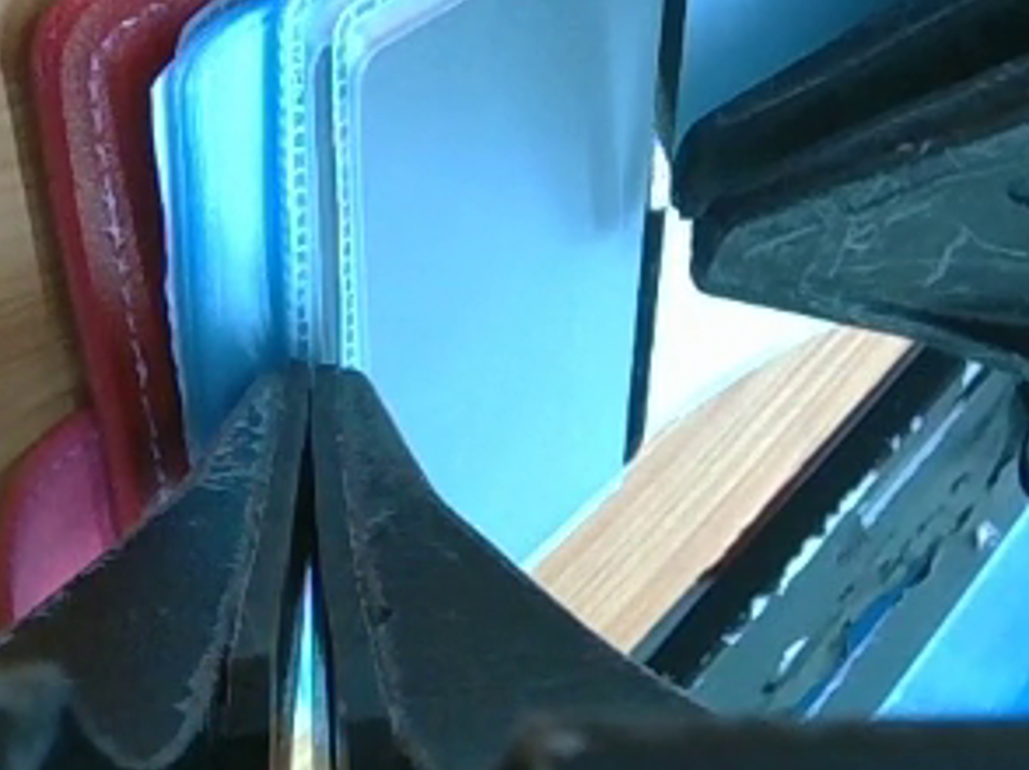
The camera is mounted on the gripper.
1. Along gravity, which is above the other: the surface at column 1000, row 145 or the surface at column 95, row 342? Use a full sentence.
The one that's higher is the surface at column 1000, row 145.
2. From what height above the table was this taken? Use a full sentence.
The lens's height over the table is 9.2 cm.
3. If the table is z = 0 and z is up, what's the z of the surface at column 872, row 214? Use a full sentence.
Relative to the table, the height of the surface at column 872, row 214 is 3.5 cm.
